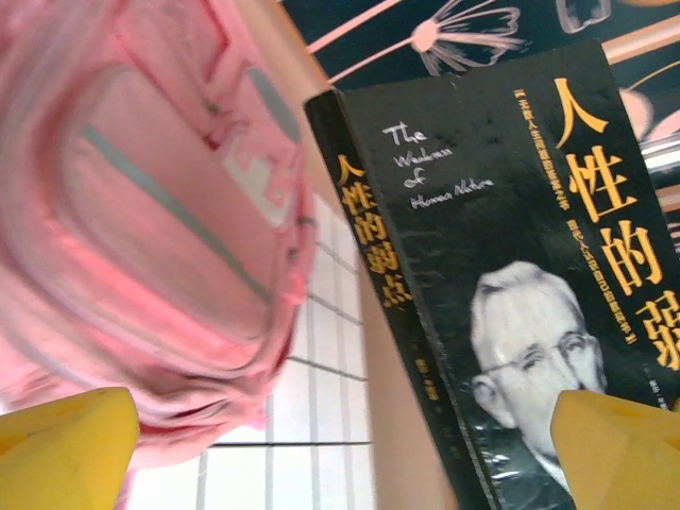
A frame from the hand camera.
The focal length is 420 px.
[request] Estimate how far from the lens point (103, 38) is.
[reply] 266 millimetres.
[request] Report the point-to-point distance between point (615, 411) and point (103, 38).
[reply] 324 millimetres.
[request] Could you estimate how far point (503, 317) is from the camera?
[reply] 160 millimetres.
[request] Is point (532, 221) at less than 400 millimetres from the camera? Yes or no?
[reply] Yes.
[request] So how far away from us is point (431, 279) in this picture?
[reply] 153 millimetres.
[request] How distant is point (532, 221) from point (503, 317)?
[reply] 45 millimetres.
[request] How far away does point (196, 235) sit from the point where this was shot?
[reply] 304 millimetres.
